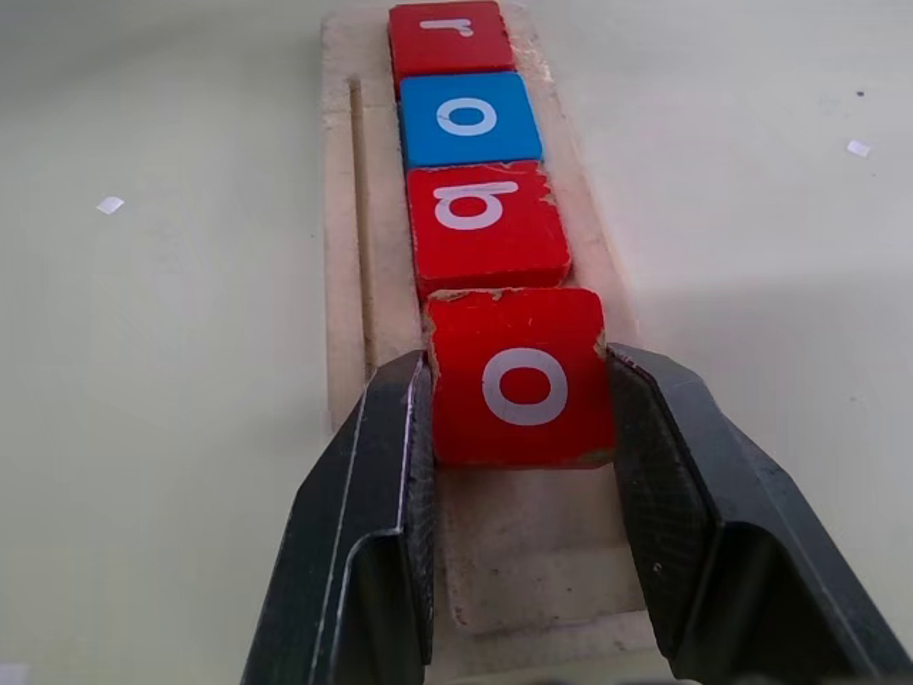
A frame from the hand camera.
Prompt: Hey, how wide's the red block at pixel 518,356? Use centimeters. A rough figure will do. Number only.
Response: 3

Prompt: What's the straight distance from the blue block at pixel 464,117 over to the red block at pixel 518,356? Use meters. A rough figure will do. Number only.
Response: 0.07

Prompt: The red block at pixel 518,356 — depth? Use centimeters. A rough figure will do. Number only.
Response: 9

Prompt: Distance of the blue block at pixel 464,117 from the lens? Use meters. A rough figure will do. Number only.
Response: 0.14

